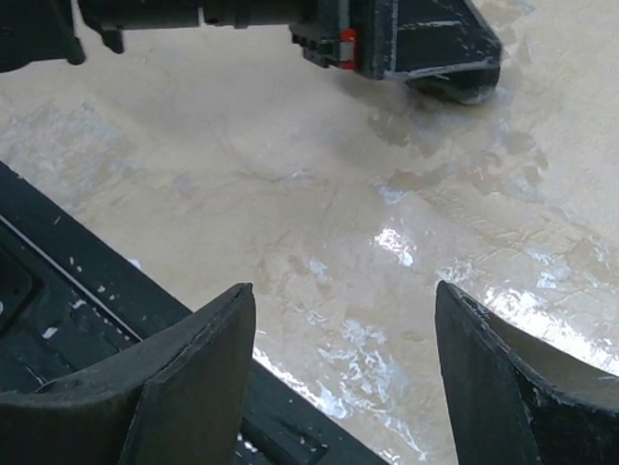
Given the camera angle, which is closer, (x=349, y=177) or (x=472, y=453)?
(x=472, y=453)

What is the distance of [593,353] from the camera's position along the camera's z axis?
260mm

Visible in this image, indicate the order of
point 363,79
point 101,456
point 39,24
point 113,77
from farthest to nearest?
point 113,77 → point 363,79 → point 39,24 → point 101,456

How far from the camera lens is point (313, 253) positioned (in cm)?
33.3

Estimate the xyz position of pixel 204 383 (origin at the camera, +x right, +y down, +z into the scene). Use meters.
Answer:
(-0.021, 0.030, 0.099)

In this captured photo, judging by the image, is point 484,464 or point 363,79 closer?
point 484,464

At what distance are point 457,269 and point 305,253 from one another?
101mm

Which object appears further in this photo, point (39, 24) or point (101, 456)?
point (39, 24)

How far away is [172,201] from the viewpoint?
0.38 metres

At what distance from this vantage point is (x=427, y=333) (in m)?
0.29

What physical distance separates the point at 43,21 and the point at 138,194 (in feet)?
0.62

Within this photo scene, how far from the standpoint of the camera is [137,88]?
43.6 centimetres

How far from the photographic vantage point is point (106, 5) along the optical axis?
23.2 cm

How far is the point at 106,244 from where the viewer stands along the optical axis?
0.39m

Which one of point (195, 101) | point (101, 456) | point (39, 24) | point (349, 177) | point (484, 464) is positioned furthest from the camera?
point (195, 101)

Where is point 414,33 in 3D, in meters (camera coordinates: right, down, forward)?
(0.052, -0.099, 0.242)

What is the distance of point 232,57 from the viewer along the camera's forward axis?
41.3 cm

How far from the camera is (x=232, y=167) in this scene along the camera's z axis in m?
0.38

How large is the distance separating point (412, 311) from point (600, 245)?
0.384 ft

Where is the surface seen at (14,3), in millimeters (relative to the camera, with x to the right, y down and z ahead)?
(-120, -93, 209)

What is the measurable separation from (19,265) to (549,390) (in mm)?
425

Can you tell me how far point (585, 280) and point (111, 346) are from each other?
31.4 cm

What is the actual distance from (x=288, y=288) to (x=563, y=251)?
17.3 cm
